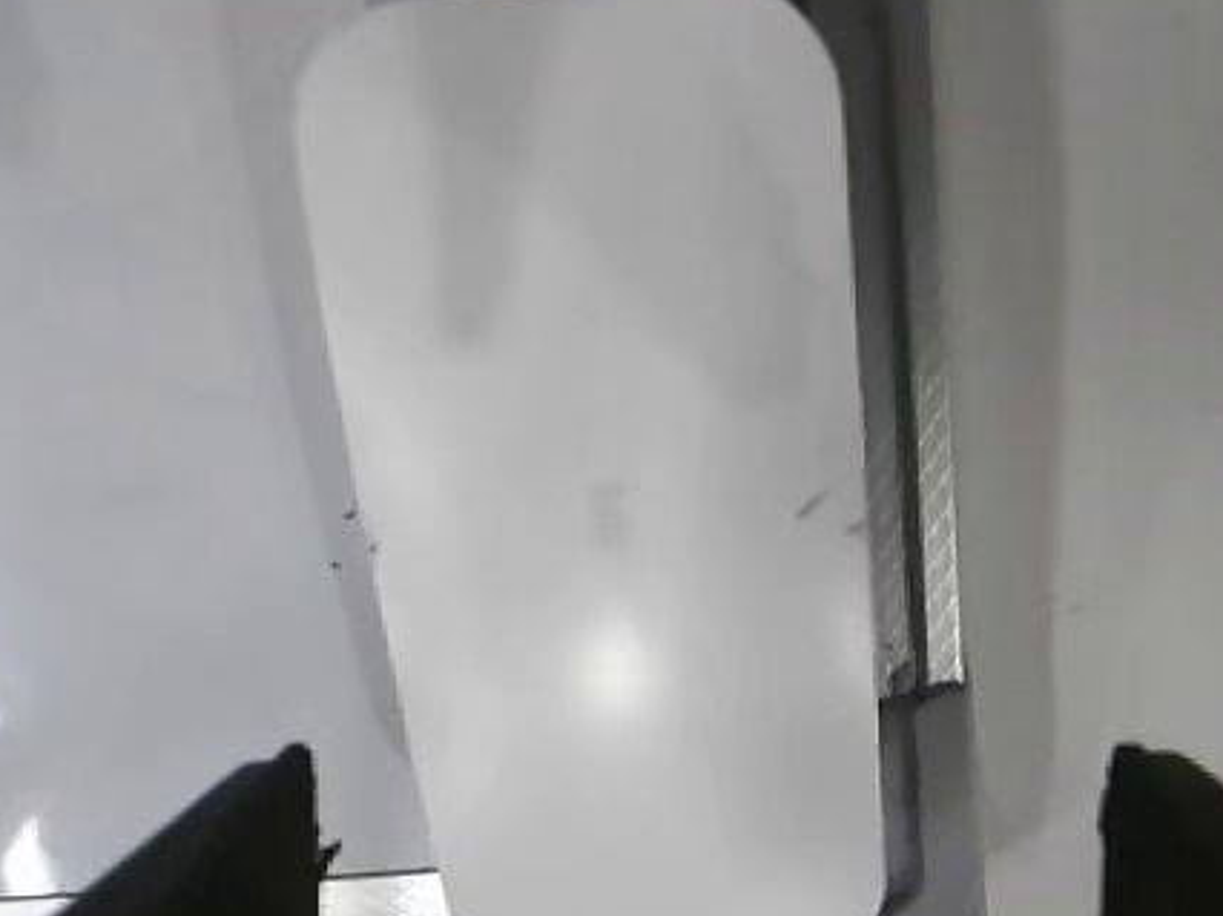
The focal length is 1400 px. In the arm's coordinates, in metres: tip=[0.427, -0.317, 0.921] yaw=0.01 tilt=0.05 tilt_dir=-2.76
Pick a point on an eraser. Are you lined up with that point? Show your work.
Eraser: at (598, 466)
Where the gripper would land: (716, 561)
Gap right in the picture ≈ -0.015 m
Gap up in the picture ≈ 0.012 m
Picture right, in the arm's axes = (cos(yaw), sin(yaw)) = (cos(0.01), sin(0.01)) = (1.000, 0.010)
Picture up, in the arm's axes = (-sin(yaw), cos(yaw)) = (-0.010, 1.000)
Move = gap right * picture right + gap up * picture up = -0.015 * (1.000, 0.010) + 0.012 * (-0.010, 1.000) = (-0.015, 0.012) m
Goal = tip + move = (0.427, -0.317) + (-0.015, 0.012) = (0.412, -0.305) m
Distance to move = sqrt((-0.015)^2 + 0.012^2) = 0.019 m
Lined up (within 0.02 m)? 0.019 < 0.02, so yes
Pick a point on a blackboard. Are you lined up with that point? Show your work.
Blackboard: at (53, 348)
Where the gripper would land: (716, 561)
Gap right in the picture ≈ -0.094 m
Gap up in the picture ≈ 0.014 m
Picture right, in the arm's axes = (cos(yaw), sin(yaw)) = (cos(0.01), sin(0.01)) = (1.000, 0.010)
Picture up, in the arm's axes = (-sin(yaw), cos(yaw)) = (-0.010, 1.000)
Move = gap right * picture right + gap up * picture up = -0.094 * (1.000, 0.010) + 0.014 * (-0.010, 1.000) = (-0.094, 0.013) m
Goal = tip + move = (0.427, -0.317) + (-0.094, 0.013) = (0.333, -0.304) m
Distance to move = sqrt((-0.094)^2 + 0.013^2) = 0.095 m
Lined up (within 0.02 m)? 0.095 >= 0.02, so no
